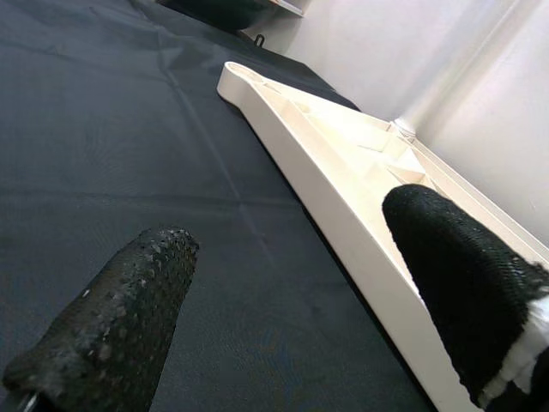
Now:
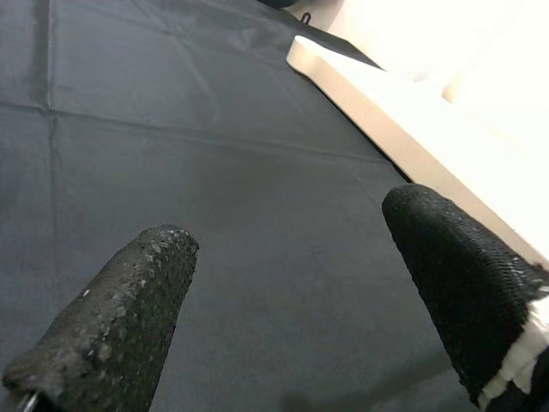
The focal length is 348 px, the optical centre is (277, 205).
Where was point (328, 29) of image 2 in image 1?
[285, 51]
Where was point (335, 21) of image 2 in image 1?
[294, 43]
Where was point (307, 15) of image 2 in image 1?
[260, 37]
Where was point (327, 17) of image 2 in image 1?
[284, 39]
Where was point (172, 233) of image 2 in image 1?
on the gripper
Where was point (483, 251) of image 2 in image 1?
on the gripper
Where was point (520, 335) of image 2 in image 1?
on the gripper
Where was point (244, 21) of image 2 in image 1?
[169, 40]
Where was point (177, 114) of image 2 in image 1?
out of view
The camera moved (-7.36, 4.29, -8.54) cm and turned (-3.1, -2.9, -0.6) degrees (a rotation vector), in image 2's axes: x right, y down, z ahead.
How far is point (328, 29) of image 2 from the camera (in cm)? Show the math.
In image 1: (285, 51)
Lens distortion: small
Without the rotation = (285, 51) rotated by (3.1, 2.9, 0.6) degrees = (305, 28)
Parallax in x = 305 − 328 = -23 px
Pixels from centre = 305 − 277 = 28 px
Depth = (focal length × move right − pixels from centre × move ahead) / parallax = (348 × (-7.36) − 28 × (-8.54)) / (-23) = (-2561.28 − (-239.12)) / (-23) = -2322.16 / (-23) = 101.0 cm
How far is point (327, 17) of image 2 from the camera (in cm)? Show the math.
In image 1: (284, 39)
Lens distortion: small
Without the rotation = (284, 39) rotated by (3.1, 2.9, 0.6) degrees = (304, 15)
Parallax in x = 304 − 327 = -23 px
Pixels from centre = 304 − 277 = 27 px
Depth = (focal length × move right − pixels from centre × move ahead) / parallax = (348 × (-7.36) − 27 × (-8.54)) / (-23) = (-2561.28 − (-230.58)) / (-23) = -2330.7 / (-23) = 101.3 cm
